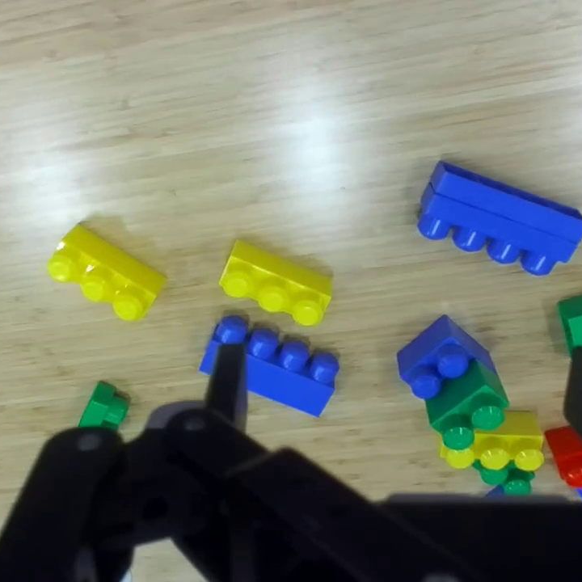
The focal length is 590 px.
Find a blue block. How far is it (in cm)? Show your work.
Location: (503, 208)
Opposite edges: (422, 194), (574, 251)
Apparent span = sqrt((574 - 422)^2 + (251 - 194)^2) = 162 px
True span: about 13.6 cm
Distance from the camera = focal length * true span / apparent span = 590 * 13.6 / 162 = 49.5 cm
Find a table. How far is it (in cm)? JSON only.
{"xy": [170, 113], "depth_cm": 49.5}
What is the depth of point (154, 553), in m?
0.764
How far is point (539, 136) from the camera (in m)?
0.479
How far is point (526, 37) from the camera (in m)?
0.447
